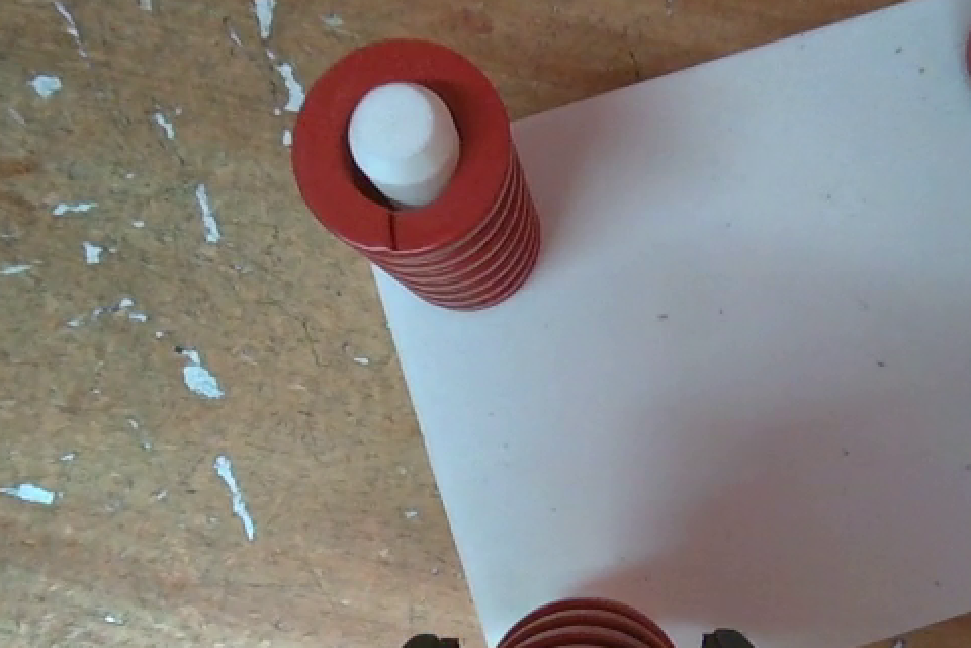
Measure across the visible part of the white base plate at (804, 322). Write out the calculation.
Actual size ≈ 11.9 cm
Edge pixels: (724, 57), (903, 633)
Size in pixels = √((903 − 724)² + (633 − 57)²) = 603 px
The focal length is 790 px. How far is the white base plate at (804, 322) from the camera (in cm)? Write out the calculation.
Depth = focal length × actual size / size in pixels = 790 × 11.9 / 603 = 15.6 cm
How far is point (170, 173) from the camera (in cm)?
17.2
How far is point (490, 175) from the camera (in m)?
0.10
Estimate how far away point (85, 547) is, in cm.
16.9
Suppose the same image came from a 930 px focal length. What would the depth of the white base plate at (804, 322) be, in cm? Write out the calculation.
Depth = focal length × actual size / size in pixels = 930 × 11.9 / 603 = 18.4 cm
